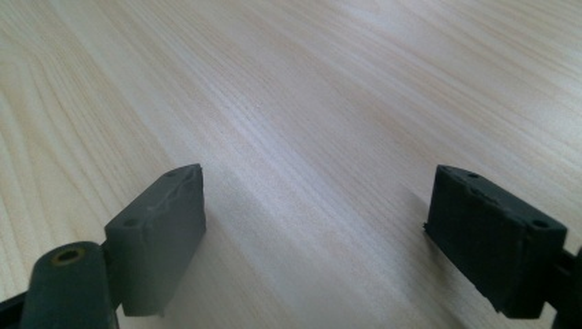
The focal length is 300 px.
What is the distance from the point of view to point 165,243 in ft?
0.216

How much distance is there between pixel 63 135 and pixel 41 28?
0.250 feet

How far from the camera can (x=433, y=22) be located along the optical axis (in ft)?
0.513

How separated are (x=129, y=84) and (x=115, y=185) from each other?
51mm

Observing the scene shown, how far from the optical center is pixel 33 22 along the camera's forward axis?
0.157 metres

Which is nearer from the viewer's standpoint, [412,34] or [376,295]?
[376,295]

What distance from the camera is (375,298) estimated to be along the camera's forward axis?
9.3 cm

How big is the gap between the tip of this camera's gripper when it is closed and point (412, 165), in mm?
39

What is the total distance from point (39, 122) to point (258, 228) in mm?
106

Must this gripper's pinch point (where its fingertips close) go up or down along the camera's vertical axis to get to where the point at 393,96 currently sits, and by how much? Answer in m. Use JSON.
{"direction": "up", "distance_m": 0.036}

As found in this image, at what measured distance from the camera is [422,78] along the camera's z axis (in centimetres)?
13.7

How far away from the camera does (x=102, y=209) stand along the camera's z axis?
0.351 ft

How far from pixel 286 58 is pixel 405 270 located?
0.105m

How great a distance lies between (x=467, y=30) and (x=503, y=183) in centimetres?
8.8

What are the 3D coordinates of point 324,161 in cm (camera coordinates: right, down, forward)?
(1.3, -0.1, 11.6)

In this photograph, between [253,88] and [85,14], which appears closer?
[253,88]

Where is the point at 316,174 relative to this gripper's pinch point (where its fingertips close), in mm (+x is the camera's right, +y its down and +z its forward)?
(1, -3, 1)

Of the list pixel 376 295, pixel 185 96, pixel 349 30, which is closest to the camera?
pixel 376 295

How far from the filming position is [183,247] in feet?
0.249

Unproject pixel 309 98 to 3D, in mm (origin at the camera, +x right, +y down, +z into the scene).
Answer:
(8, -29, 132)

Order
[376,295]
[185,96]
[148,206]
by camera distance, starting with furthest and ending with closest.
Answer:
[185,96], [376,295], [148,206]

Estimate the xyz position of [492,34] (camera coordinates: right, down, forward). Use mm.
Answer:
(103, -66, 152)

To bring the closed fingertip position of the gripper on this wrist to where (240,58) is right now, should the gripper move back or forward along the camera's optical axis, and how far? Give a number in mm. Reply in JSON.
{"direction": "forward", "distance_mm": 31}

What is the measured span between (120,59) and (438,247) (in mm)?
160

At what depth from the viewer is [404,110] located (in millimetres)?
128

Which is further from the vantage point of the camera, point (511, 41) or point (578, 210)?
point (511, 41)

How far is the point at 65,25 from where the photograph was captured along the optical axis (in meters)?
0.156
